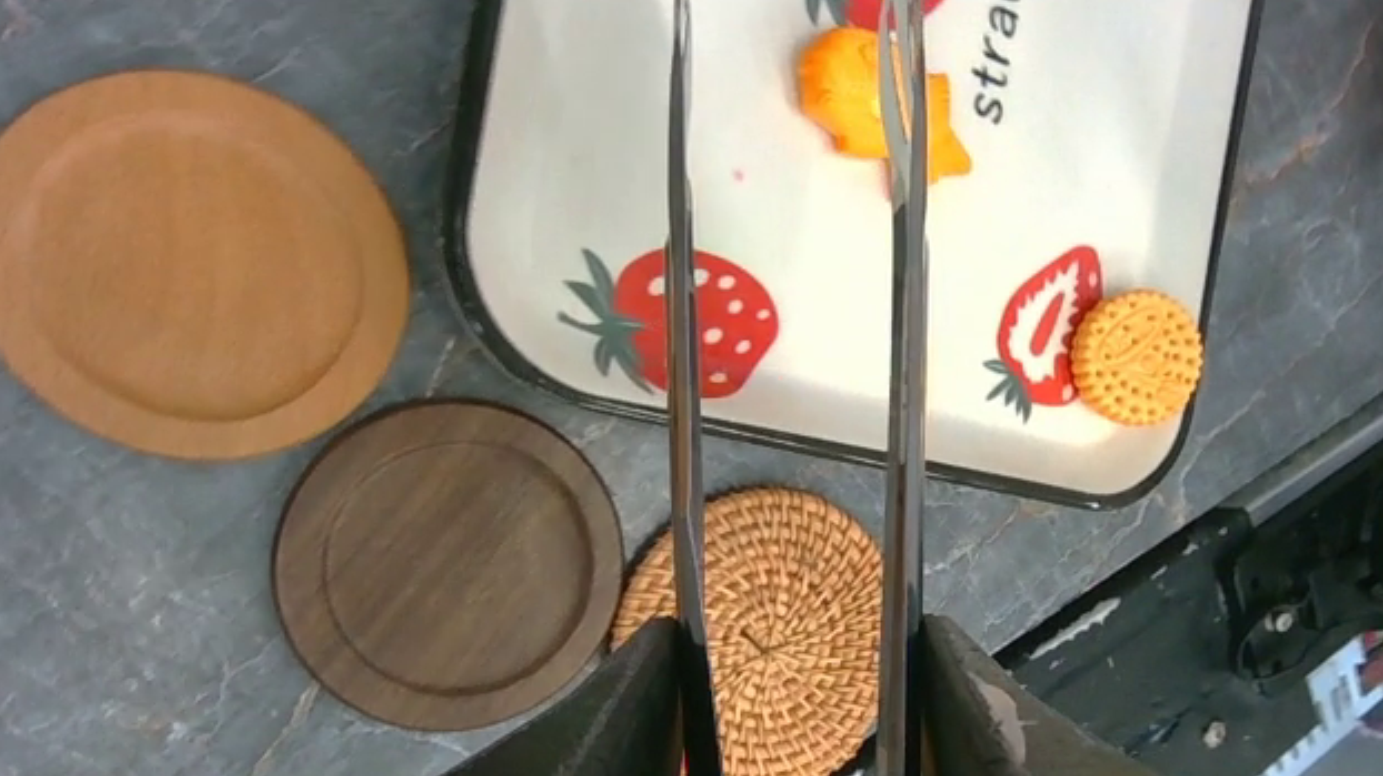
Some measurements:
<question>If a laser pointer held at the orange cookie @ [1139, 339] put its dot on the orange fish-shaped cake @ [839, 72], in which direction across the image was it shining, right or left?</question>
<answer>Left.</answer>
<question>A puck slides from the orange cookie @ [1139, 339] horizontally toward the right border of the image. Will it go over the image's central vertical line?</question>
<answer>No.</answer>
